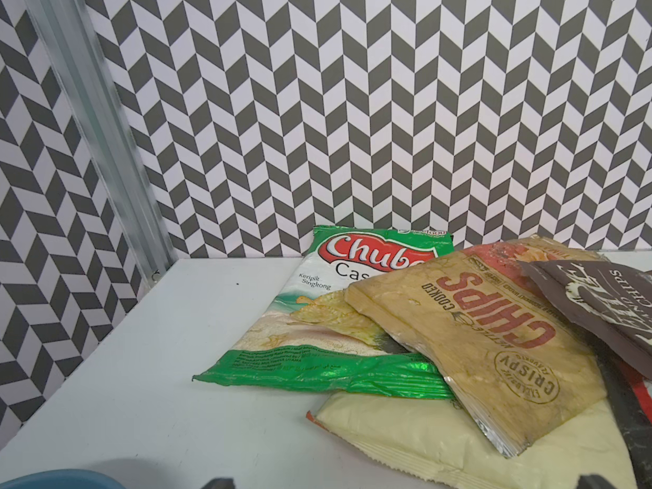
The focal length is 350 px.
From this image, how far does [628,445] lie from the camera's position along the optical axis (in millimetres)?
191

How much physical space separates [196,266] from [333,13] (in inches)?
12.99

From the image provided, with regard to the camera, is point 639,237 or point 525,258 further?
point 639,237

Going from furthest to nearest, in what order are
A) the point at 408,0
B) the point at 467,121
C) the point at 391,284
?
the point at 467,121, the point at 408,0, the point at 391,284

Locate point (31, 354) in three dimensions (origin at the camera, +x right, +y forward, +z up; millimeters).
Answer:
(-283, 384, -103)

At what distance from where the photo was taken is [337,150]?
45.7cm

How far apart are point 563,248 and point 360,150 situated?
10.79 inches

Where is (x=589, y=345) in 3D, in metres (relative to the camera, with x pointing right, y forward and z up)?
(0.211, 0.250, -0.075)

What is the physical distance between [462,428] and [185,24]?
0.452 m

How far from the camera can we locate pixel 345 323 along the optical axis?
324 mm

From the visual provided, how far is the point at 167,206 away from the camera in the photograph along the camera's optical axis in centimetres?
51.7

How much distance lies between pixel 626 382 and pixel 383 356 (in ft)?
0.579

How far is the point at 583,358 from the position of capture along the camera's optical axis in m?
0.240

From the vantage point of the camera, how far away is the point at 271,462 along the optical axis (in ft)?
0.796

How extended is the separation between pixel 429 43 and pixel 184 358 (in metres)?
0.395

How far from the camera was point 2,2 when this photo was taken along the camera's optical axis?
14.99 inches

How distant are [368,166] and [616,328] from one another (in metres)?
0.316

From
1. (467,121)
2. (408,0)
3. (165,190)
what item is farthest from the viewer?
(165,190)

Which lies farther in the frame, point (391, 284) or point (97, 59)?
point (97, 59)

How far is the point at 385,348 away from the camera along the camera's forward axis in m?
0.290

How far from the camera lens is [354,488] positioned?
0.216m

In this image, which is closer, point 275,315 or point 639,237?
point 275,315

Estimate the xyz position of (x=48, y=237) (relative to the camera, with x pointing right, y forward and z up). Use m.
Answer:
(-0.280, 0.412, 0.003)
